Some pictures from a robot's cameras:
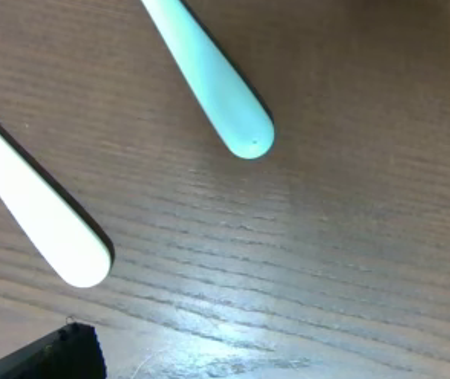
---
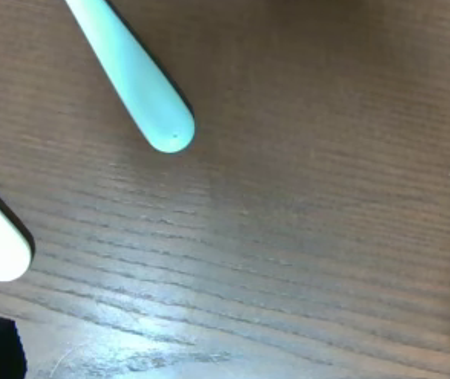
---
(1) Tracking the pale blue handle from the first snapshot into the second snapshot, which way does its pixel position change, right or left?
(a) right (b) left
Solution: b
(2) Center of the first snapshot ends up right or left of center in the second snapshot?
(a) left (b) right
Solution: a
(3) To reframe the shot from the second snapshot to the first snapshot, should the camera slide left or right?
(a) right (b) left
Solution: b
